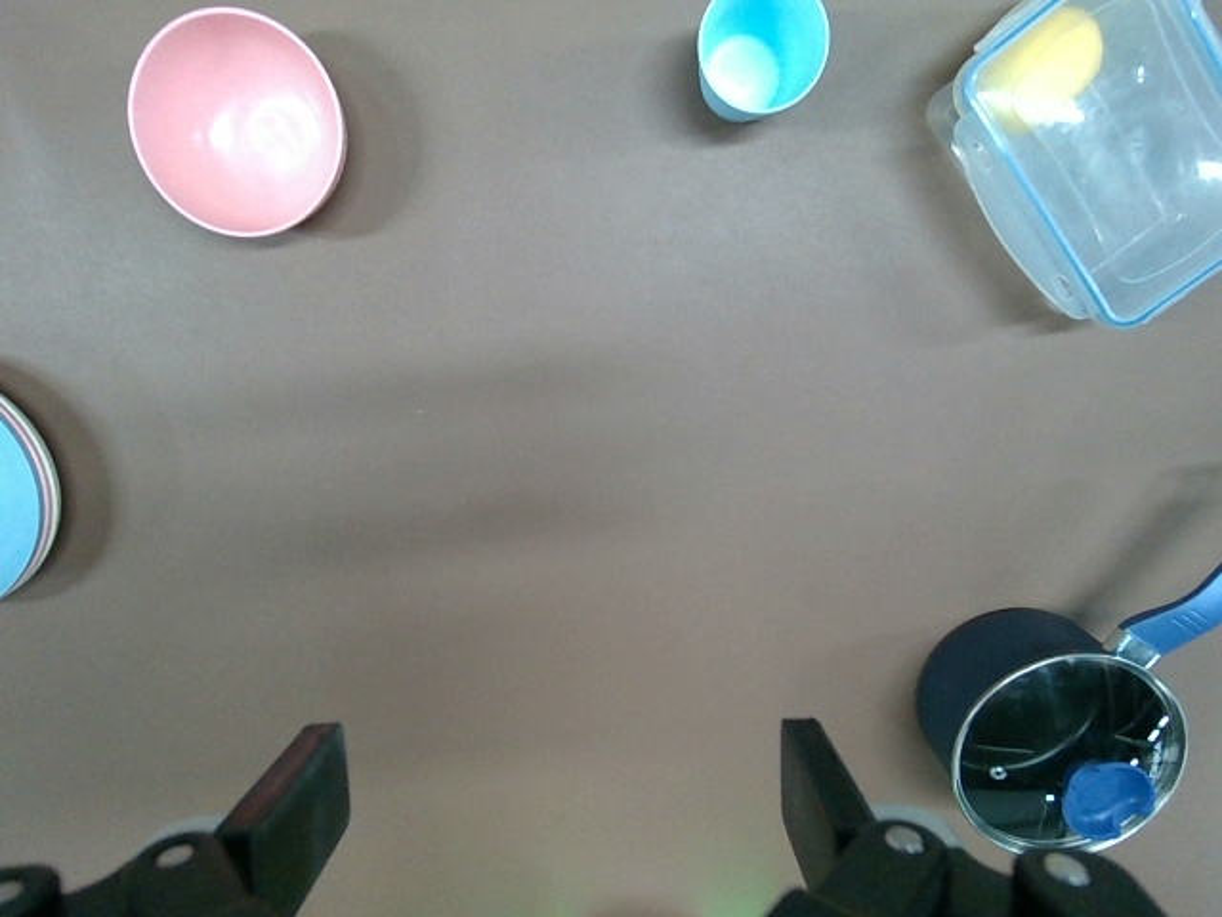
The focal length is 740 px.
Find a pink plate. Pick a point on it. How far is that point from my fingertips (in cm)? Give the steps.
Where the fingertips would meet: at (567, 730), depth ≈ 16.4 cm
Pink plate: at (235, 119), depth ≈ 50.2 cm
Ahead = object depth - fingertip depth = 50.2 - 16.4 = 33.8 cm
Right of the fingertips ≈ -25.0 cm
Down from the fingertips ≈ -29.4 cm
Straight-line distance = √(ahead² + right² + down²) = √(33.8² + (-25.0)² + (-29.4)²) = 51.3 cm
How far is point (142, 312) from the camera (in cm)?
55.0
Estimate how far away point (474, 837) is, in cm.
66.2
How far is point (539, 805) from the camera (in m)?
0.653
